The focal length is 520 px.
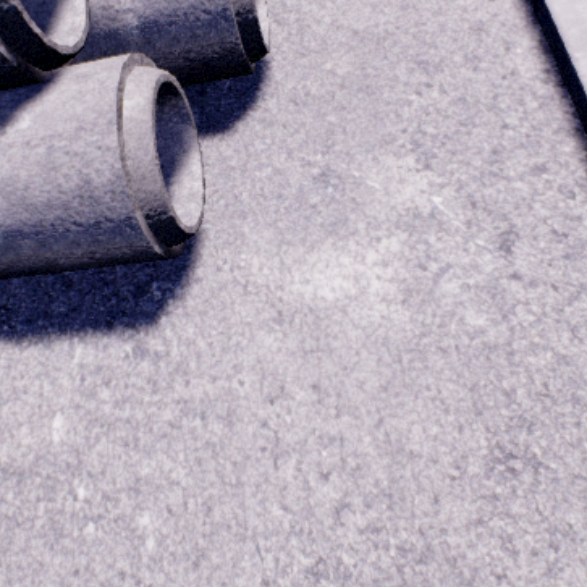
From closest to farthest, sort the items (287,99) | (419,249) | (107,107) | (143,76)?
(107,107), (143,76), (419,249), (287,99)

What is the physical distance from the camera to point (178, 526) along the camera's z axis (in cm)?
241

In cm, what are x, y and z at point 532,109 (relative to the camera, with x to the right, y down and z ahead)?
(129, -102, 285)

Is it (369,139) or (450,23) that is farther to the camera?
(450,23)

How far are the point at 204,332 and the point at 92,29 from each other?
1774 mm

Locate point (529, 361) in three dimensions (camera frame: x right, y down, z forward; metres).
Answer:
(1.01, 0.27, 2.45)

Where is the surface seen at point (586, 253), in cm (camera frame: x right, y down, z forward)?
(134, -21, 257)

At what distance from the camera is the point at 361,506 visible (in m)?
2.35

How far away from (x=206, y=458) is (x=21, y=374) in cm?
114

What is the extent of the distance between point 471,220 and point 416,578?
1584mm

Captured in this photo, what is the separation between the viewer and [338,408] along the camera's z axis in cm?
249

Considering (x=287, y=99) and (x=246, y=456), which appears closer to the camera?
(x=246, y=456)

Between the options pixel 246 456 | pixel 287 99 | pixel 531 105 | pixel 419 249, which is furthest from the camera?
pixel 287 99

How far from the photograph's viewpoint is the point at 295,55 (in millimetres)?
3221

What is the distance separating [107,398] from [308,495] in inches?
42.5

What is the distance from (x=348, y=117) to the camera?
3.00 meters

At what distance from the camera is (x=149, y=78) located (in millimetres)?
2241

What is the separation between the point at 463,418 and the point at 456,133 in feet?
4.89

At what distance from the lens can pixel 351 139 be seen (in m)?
2.95

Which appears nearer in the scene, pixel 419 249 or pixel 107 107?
pixel 107 107

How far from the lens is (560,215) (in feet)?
8.66

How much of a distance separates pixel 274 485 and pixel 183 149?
1833 mm

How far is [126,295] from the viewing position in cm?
282
